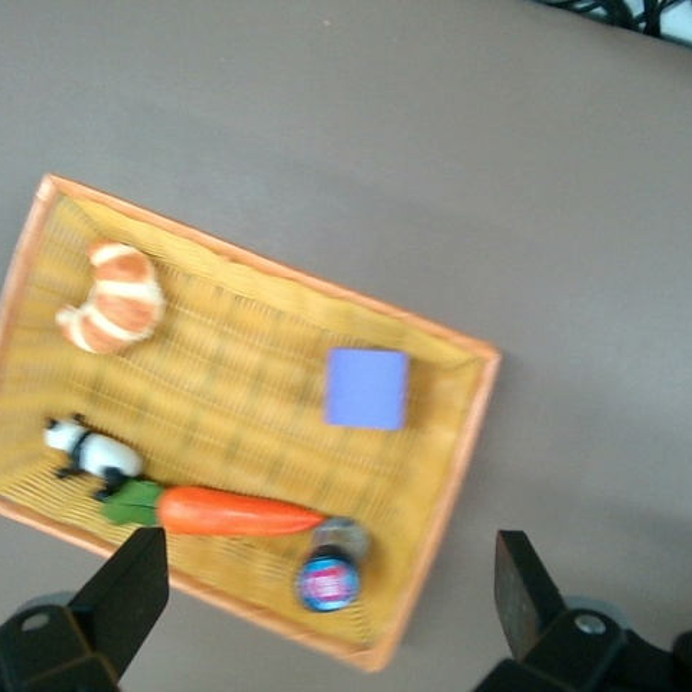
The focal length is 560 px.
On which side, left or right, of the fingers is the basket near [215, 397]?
left

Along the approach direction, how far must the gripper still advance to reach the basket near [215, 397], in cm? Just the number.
34.7

